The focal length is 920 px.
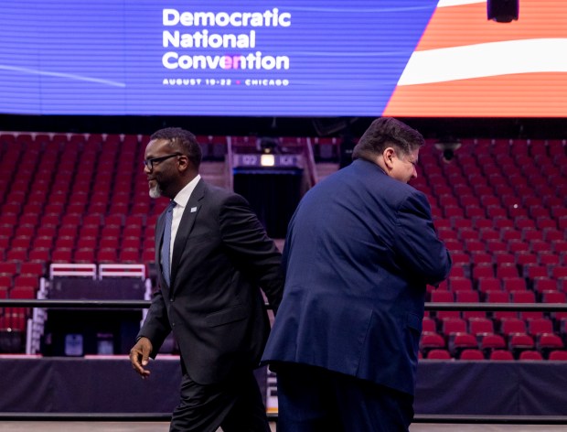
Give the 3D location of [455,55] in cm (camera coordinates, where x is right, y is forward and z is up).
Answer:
(204, 1086, 190)

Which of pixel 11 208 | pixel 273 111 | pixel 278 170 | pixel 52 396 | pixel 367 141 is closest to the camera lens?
pixel 367 141

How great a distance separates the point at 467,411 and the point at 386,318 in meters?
3.16

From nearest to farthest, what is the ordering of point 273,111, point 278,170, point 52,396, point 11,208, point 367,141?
1. point 367,141
2. point 52,396
3. point 273,111
4. point 11,208
5. point 278,170

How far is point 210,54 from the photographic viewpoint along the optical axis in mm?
10727

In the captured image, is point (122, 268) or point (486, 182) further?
point (486, 182)

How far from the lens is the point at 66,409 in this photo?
5.51 metres

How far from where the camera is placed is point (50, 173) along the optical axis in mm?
16078

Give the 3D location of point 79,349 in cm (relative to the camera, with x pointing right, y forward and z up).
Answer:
(-255, 1146, -166)

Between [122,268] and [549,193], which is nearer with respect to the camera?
[122,268]

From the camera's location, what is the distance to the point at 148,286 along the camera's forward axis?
11656 mm

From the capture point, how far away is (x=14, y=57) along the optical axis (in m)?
10.8

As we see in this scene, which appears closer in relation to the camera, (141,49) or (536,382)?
(536,382)

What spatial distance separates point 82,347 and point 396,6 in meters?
5.72

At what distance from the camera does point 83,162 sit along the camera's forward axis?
1639cm

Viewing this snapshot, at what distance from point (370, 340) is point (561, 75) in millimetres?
9006

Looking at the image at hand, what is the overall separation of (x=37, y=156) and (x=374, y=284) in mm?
14963

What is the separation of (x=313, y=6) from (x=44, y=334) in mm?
5186

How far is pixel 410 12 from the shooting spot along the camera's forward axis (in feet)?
36.4

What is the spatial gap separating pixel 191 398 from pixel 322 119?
405 inches

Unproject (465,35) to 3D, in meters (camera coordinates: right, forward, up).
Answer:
(2.16, 10.90, 2.15)

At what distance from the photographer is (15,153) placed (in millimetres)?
16641

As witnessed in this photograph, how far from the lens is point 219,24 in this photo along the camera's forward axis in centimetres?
1078
